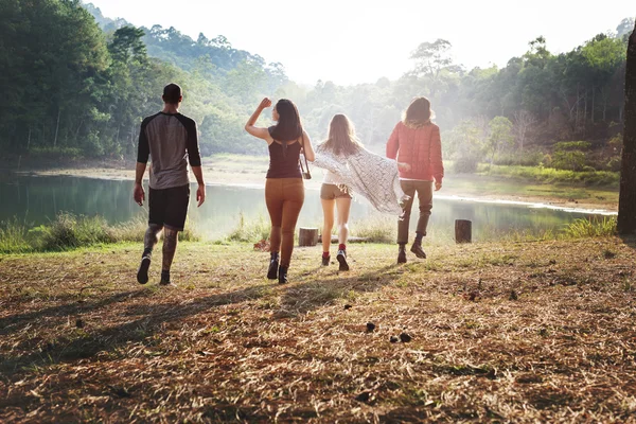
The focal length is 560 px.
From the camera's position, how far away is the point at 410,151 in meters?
7.00

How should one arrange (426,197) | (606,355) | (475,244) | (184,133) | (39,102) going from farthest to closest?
(39,102) → (475,244) → (426,197) → (184,133) → (606,355)

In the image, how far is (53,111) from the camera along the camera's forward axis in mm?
55500

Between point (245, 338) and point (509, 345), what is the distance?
1528mm

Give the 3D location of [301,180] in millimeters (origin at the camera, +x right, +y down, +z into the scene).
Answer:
(-162, -307, 5508)

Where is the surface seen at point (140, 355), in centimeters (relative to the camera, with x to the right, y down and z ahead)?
(-98, 80, 311)

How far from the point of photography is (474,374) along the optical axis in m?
2.72

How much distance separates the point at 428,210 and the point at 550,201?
87.6 feet

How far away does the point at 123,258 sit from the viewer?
894cm

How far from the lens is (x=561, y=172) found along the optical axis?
3878 cm

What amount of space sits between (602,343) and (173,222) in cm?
376

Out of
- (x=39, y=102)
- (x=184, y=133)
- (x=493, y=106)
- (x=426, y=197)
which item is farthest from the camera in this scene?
(x=493, y=106)

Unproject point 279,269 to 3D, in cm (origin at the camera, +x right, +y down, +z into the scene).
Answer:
(-39, 58, 562)

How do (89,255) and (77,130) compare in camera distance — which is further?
(77,130)

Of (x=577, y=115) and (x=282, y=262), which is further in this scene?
(x=577, y=115)

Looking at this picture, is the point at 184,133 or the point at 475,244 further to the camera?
the point at 475,244

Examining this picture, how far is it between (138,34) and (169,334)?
70013 millimetres

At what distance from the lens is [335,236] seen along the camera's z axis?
1228 cm

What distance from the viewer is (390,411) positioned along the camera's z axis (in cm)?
232

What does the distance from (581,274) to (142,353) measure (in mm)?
4246

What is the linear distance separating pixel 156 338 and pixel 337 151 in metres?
3.81

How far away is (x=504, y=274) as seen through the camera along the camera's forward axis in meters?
5.72

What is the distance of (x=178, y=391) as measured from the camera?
2568mm
